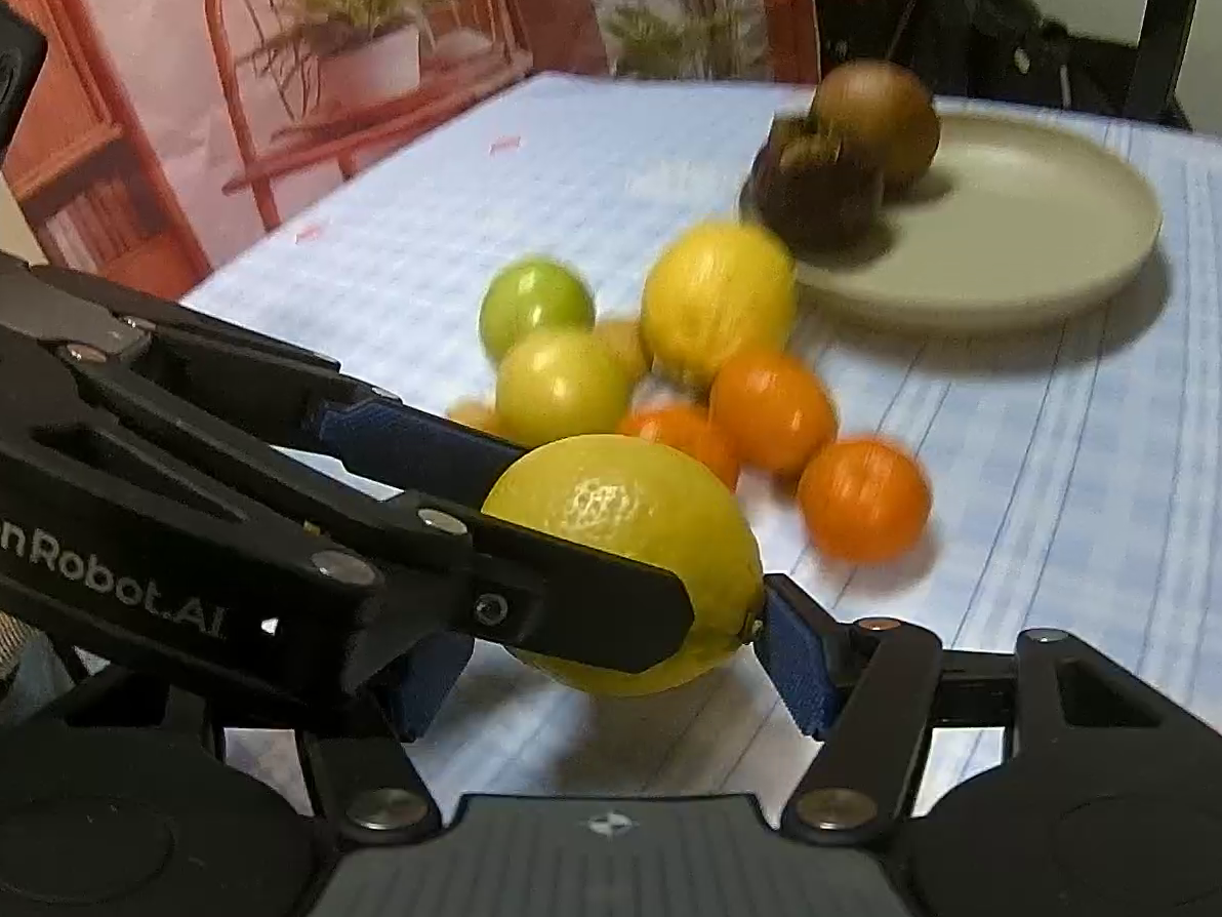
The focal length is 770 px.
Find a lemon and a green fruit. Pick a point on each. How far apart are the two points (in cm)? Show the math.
Lemon: at (720, 289), depth ≈ 24.6 cm
Green fruit: at (532, 294), depth ≈ 28.6 cm
Offset across the image ≈ 6.5 cm
Depth offset = 28.6 - 24.6 = 4.0 cm
Total distance = √(offset across the image² + depth offset²) = √(6.5² + 4.0²) = 7.6 cm
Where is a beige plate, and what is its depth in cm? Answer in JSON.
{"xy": [1022, 225], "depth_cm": 30.1}
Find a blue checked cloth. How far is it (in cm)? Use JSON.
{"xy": [1192, 475], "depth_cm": 18.9}
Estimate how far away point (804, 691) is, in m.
0.108
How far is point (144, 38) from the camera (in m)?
0.727
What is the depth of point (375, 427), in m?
0.164
